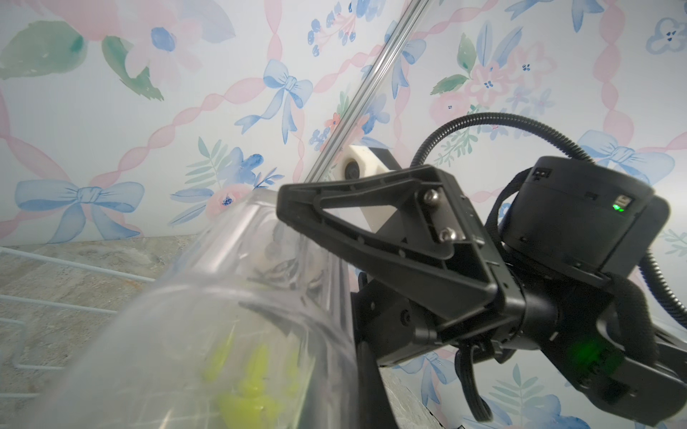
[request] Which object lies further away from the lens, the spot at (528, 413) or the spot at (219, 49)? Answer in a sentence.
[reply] For the spot at (528, 413) versus the spot at (219, 49), the deeper object is the spot at (528, 413).
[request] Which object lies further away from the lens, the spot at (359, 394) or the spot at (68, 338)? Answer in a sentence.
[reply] For the spot at (359, 394) versus the spot at (68, 338), the deeper object is the spot at (68, 338).
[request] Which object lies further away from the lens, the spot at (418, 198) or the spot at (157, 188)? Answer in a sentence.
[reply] For the spot at (418, 198) versus the spot at (157, 188), the deeper object is the spot at (157, 188).
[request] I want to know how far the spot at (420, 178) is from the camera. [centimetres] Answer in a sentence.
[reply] From where the picture was taken, the spot at (420, 178) is about 11.8 centimeters away.
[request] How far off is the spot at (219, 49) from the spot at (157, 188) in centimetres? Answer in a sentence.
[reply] From the spot at (157, 188) to the spot at (219, 49) it is 26.3 centimeters.
